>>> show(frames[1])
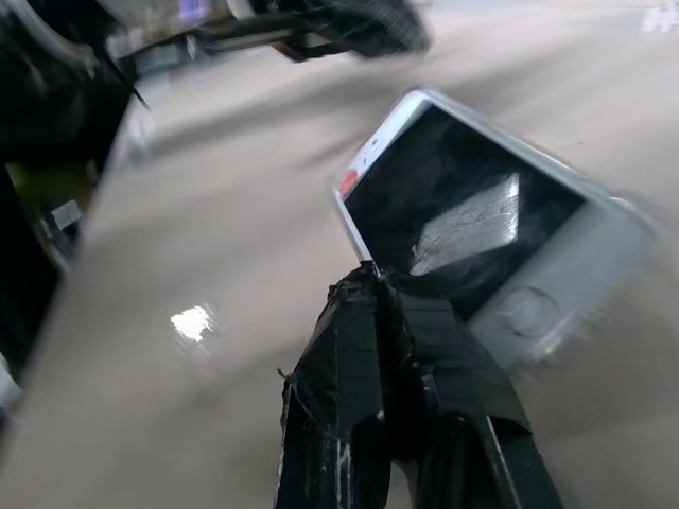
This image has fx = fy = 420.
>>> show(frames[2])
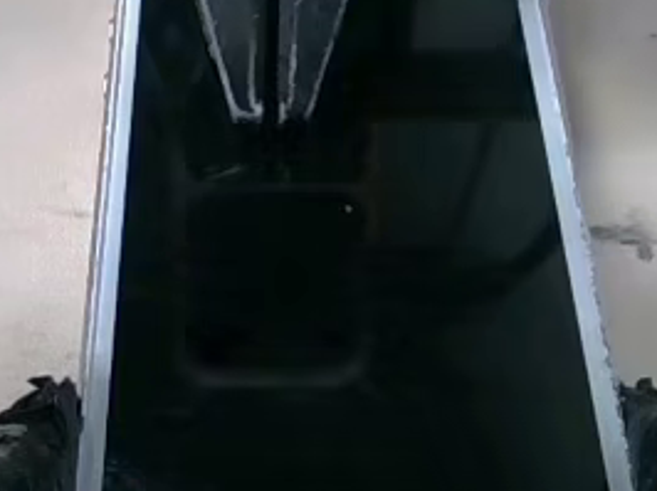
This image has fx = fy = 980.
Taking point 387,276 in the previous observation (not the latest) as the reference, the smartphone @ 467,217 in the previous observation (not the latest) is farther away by 2.9 cm.
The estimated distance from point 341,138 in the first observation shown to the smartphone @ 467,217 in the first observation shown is 14.2 cm.
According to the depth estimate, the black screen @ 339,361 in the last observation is 10.1 cm from the camera.
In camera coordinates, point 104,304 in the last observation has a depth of 10.5 cm.
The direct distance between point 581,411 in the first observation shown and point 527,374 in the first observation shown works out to 1.2 cm.
